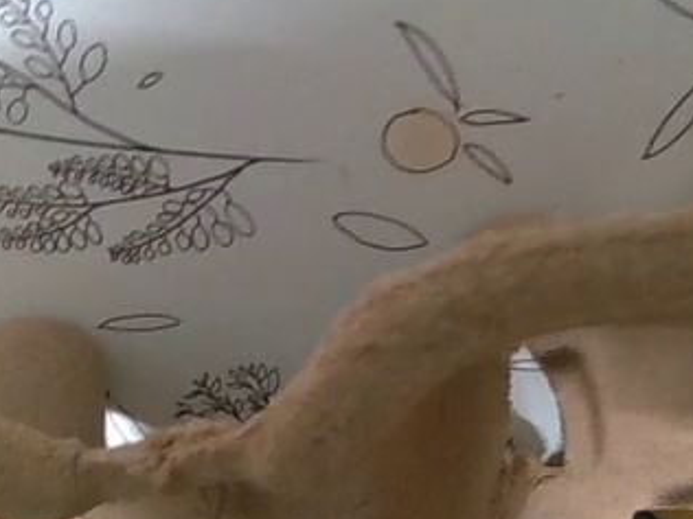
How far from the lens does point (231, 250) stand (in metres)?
0.106

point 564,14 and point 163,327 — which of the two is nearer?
point 564,14

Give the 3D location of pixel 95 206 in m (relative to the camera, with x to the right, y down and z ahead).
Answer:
(-0.031, -0.007, 0.104)

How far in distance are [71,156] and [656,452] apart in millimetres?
82

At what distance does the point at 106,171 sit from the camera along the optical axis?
102mm

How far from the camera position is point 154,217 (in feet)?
0.342

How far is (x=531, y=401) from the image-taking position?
11.4cm

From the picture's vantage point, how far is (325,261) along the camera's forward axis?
106mm

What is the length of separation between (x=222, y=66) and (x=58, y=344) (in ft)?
0.142

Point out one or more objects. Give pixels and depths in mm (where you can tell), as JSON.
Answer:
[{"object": "cup carrier", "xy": [290, 406]}, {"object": "cardboard carrier", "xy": [268, 471], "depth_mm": 90}]

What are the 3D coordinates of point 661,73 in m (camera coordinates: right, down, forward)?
(0.034, -0.020, 0.095)

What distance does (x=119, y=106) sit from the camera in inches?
3.84

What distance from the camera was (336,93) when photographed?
0.316ft

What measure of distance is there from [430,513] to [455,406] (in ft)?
0.041

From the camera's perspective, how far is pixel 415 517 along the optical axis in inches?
3.70
